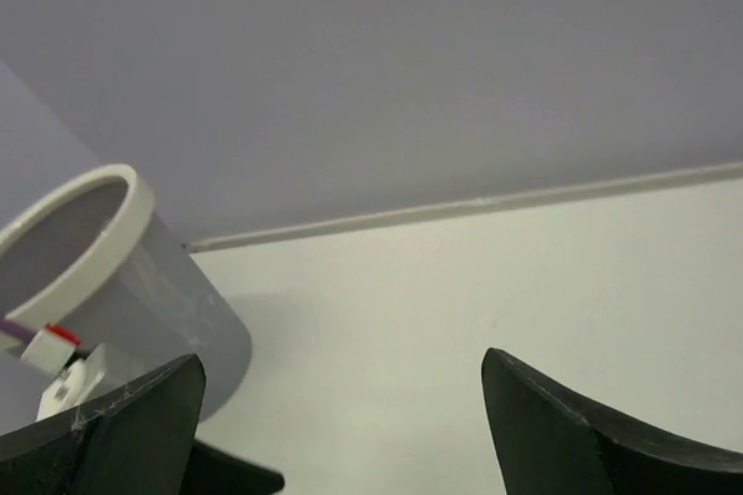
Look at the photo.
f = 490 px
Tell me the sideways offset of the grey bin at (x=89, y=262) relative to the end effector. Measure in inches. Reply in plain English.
Looks like 9.7 inches left.
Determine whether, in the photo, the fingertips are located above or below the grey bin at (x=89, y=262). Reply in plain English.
The fingertips appear below the grey bin at (x=89, y=262) in the photo.
